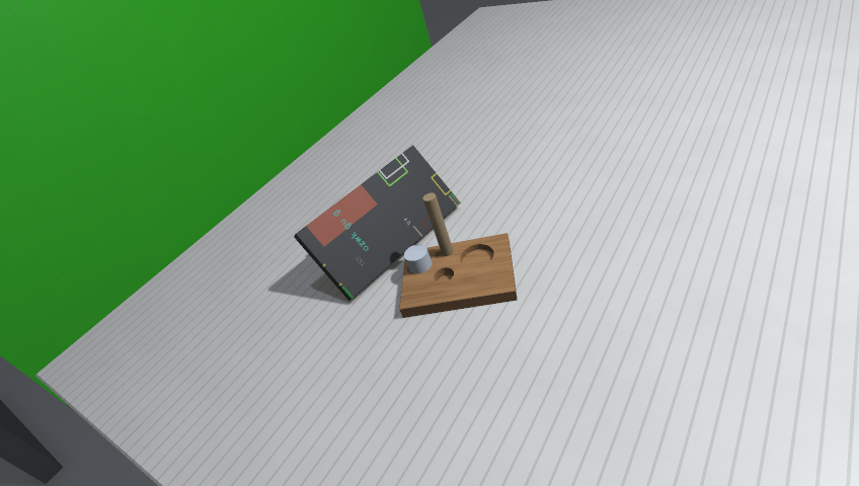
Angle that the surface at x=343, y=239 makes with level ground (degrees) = 51
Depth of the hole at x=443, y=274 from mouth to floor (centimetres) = 0.9
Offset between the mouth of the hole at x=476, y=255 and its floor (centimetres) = 0.6
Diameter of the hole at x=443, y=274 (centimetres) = 1.8
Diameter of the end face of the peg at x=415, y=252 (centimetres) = 2.1
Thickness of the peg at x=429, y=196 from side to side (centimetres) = 1.1
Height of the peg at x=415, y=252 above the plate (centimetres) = 1.6
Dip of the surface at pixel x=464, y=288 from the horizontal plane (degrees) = 0
